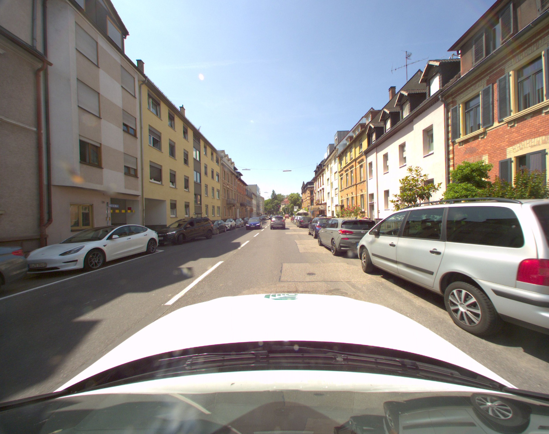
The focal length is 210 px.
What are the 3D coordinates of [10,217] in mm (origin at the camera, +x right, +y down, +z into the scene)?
(-9916, 81, 7615)

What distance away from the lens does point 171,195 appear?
1888 centimetres

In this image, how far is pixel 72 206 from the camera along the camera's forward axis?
32.9ft

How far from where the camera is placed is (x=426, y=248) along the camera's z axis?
3.30 metres

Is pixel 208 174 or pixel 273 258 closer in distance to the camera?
pixel 273 258

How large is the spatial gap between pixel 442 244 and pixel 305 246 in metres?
7.70

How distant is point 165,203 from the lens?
18.0 meters

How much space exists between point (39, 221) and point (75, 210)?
1.87 metres

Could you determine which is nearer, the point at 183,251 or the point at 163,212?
the point at 183,251

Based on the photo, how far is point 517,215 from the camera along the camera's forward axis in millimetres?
2324

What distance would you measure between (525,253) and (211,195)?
102ft

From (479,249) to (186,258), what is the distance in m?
8.22

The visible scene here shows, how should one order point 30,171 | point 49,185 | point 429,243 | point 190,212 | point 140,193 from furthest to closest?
point 190,212 > point 140,193 > point 49,185 > point 30,171 > point 429,243

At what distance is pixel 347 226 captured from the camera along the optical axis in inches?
292

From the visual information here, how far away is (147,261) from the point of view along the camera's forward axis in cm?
775

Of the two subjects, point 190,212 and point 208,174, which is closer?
point 190,212

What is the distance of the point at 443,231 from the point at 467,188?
710cm

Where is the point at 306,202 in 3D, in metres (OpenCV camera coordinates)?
(10.70, -4.97, 78.40)

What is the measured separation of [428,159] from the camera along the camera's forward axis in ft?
40.5

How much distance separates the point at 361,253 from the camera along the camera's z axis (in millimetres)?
5804

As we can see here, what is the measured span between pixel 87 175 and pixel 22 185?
2317 mm

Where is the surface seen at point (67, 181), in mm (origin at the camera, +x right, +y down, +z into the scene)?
(-9543, -1552, 9314)

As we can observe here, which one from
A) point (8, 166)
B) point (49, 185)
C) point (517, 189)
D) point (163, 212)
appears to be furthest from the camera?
point (163, 212)
